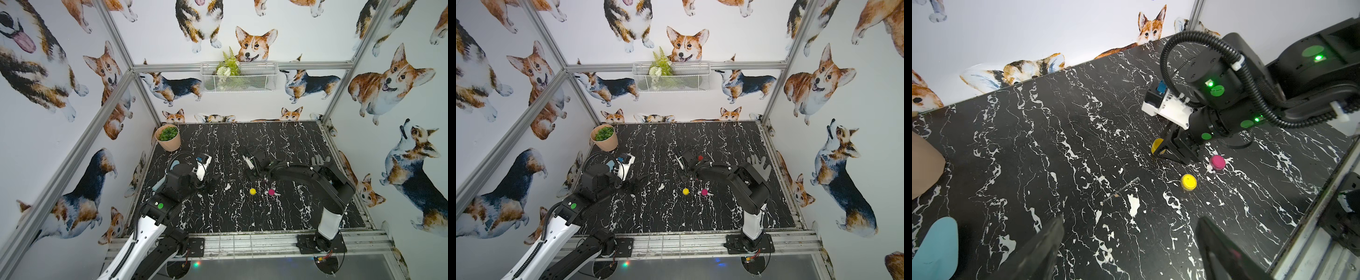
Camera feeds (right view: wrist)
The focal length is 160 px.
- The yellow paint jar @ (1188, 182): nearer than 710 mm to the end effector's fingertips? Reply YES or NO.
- YES
